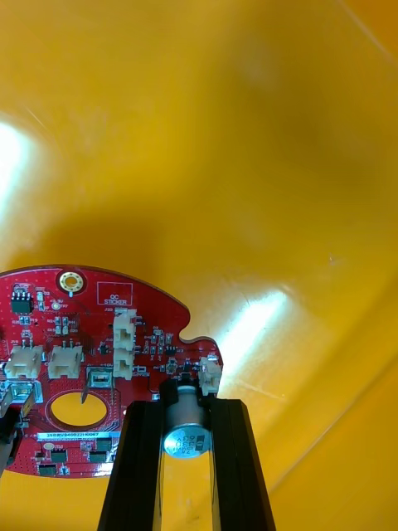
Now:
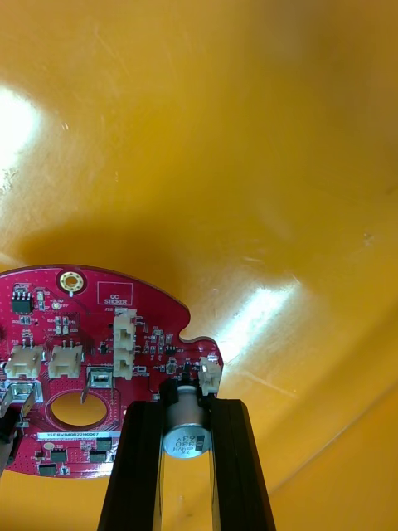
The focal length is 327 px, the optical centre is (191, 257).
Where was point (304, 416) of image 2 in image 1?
[294, 418]
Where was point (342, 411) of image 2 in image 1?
[327, 411]
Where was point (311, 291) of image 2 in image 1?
[293, 305]
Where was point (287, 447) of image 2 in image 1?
[280, 448]
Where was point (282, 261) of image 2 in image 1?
[266, 281]
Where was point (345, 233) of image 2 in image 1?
[319, 254]
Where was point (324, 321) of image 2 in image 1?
[306, 331]
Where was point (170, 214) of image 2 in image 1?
[168, 245]
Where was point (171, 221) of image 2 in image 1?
[169, 252]
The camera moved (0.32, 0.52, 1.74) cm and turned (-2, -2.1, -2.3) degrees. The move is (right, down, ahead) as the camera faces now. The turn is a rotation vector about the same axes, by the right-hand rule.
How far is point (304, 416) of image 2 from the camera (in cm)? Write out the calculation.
Match in image 1: (294, 418)
Lens distortion: small
Without the rotation = (294, 418) rotated by (2, 2.1, 2.3) degrees = (299, 410)
Parallax in y = 410 − 416 = -6 px, too small to triangulate
Estimated depth ≈ 16.2 cm
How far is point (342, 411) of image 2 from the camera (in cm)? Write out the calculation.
Match in image 1: (327, 411)
Lens distortion: small
Without the rotation = (327, 411) rotated by (2, 2.1, 2.3) degrees = (333, 405)
Parallax in x = 333 − 342 = -9 px, too small to triangulate
Estimated depth ≈ 16.4 cm
